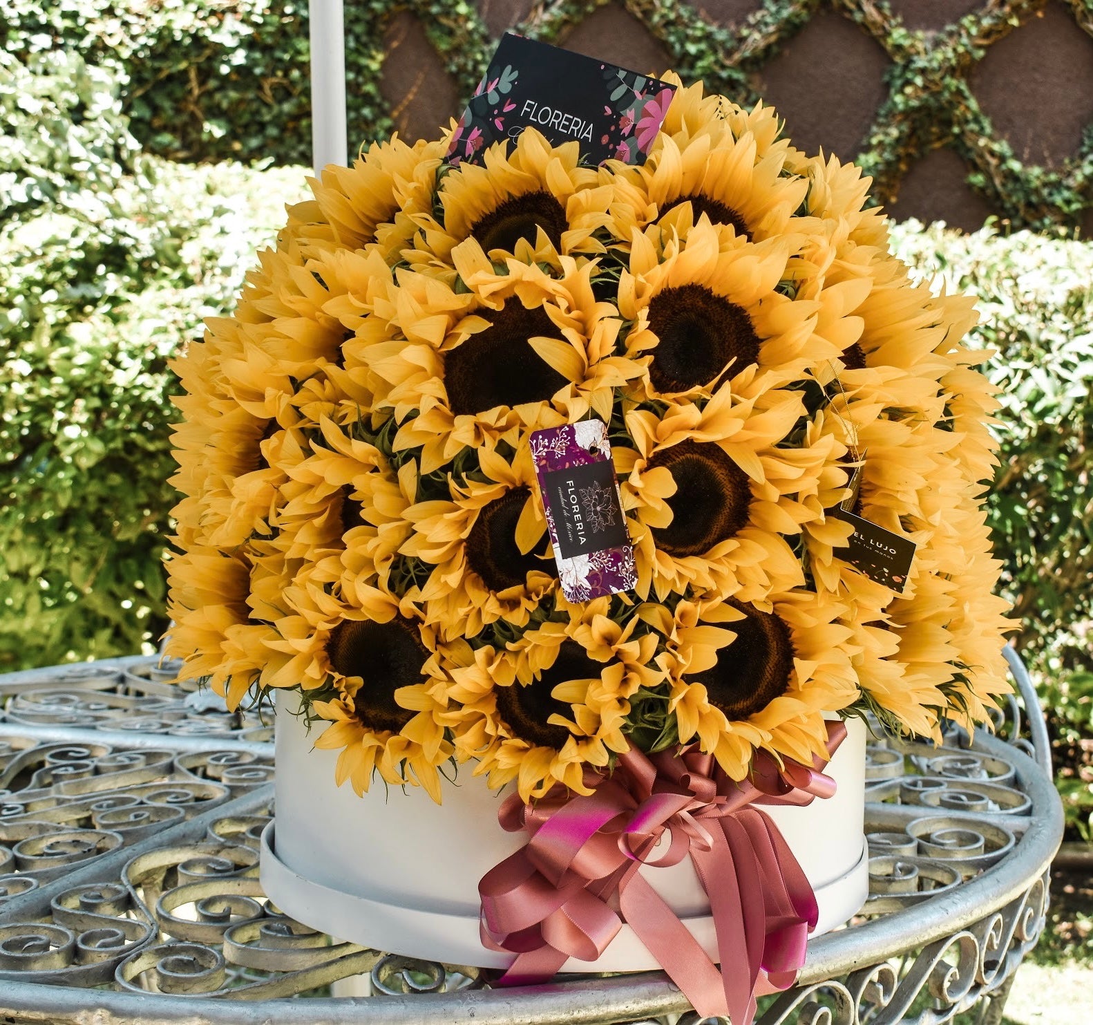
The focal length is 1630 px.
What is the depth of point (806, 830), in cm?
109.3
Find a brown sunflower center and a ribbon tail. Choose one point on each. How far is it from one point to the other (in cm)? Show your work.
Brown sunflower center: at (501, 362), depth ≈ 101.5 cm
Ribbon tail: at (781, 900), depth ≈ 104.4 cm
Difference across the image ≈ 38.6 cm
Depth difference = 104.4 - 101.5 = 2.9 cm
Straight-line distance = √(difference across the image² + depth difference²) = √(38.6² + 2.9²) = 38.7 cm
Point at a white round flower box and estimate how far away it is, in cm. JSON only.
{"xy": [462, 838], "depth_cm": 104.9}
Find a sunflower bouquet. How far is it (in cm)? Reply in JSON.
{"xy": [700, 446], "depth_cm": 99.6}
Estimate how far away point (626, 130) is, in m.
1.09
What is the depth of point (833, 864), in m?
1.12
